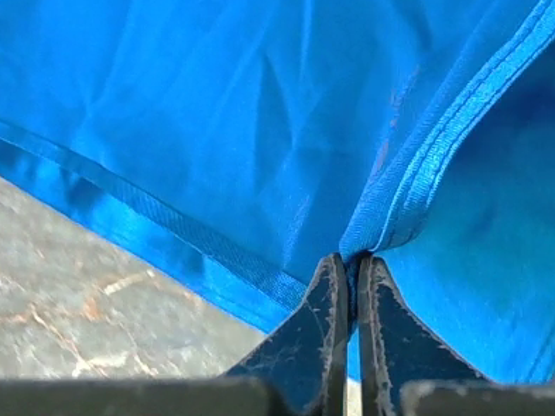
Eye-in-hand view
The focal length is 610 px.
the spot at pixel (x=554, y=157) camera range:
18.4 cm
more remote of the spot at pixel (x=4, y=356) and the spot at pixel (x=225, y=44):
the spot at pixel (x=4, y=356)
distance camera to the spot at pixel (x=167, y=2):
29.1 cm
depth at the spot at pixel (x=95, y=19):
31.8 cm
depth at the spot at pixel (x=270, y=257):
24.3 cm
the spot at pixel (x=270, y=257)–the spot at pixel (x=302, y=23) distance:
9.5 cm
